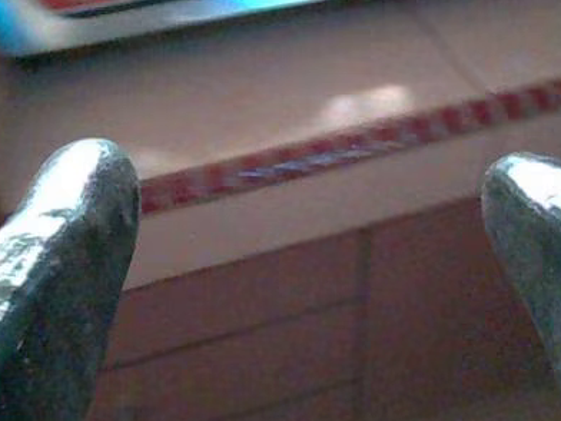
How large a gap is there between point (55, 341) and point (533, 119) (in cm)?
32.6

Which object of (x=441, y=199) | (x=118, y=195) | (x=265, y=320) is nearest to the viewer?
(x=118, y=195)

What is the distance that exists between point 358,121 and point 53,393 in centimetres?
28.1

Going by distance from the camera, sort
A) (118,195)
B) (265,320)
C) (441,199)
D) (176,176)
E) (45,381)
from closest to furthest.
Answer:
(45,381) < (118,195) < (176,176) < (441,199) < (265,320)

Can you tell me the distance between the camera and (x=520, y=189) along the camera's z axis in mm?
91

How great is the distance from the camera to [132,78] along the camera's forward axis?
0.374 metres

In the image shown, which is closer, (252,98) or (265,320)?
(252,98)

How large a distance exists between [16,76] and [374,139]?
232 mm

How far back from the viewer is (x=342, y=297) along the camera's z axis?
0.518 meters

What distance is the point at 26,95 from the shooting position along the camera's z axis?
1.211 feet

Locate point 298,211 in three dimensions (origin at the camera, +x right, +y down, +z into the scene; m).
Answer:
(0.010, 0.000, 0.344)

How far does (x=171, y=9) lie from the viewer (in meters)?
0.357

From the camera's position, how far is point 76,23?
1.158 feet

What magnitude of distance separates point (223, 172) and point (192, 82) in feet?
0.268

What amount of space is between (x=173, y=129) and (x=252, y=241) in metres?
0.081

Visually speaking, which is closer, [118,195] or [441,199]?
[118,195]

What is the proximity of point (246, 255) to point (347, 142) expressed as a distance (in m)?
0.096

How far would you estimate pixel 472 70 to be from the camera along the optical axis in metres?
0.354

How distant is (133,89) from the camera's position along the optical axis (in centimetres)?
36.6

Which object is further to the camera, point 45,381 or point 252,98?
point 252,98

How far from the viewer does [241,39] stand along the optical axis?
1.291 ft

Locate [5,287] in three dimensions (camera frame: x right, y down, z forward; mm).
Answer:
(-29, 8, 63)

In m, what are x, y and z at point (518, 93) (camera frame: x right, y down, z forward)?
(0.140, -0.069, 0.338)
